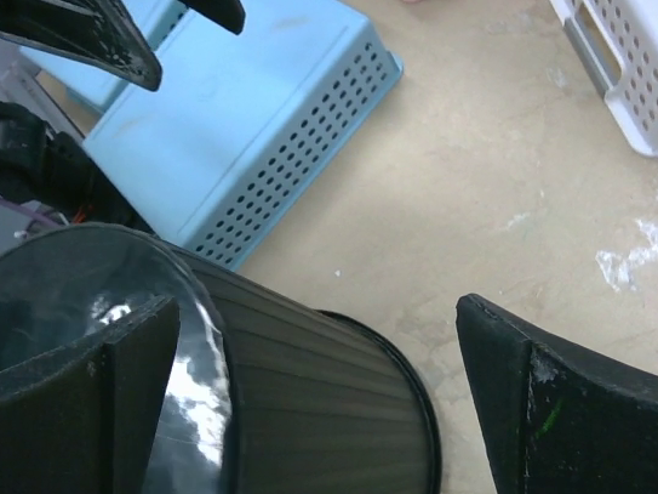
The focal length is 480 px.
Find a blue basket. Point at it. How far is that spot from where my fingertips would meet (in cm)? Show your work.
Where the fingertips would meet: at (317, 302), depth ≈ 15.0 cm
Blue basket: at (211, 154), depth ≈ 43.0 cm
Forward = object depth − fingertip depth = 43.0 − 15.0 = 28.0 cm
Right of the fingertips ≈ -9.8 cm
Down from the fingertips ≈ -10.3 cm
Distance = √(forward² + right² + down²) = √(28.0² + (-9.8)² + (-10.3)²) = 31.4 cm
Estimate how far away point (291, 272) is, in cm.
46.8
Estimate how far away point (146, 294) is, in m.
0.18
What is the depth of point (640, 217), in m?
0.36
